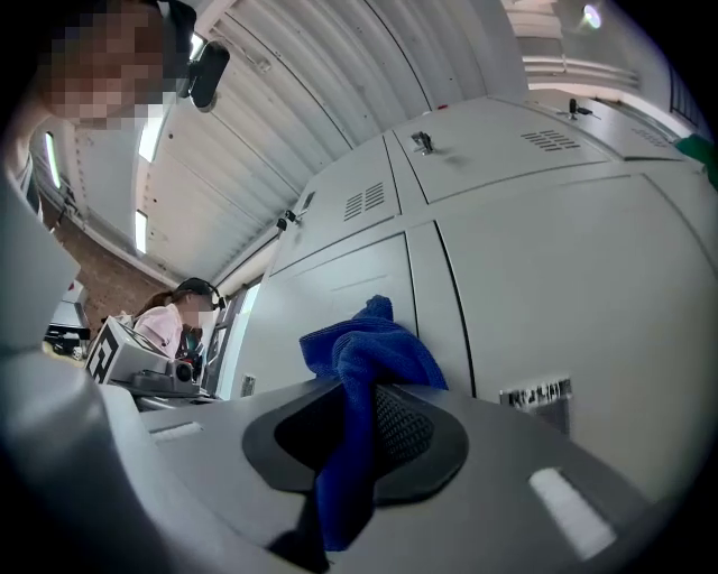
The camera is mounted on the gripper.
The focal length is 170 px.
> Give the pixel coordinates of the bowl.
not visible
> Point to the cloth.
368,354
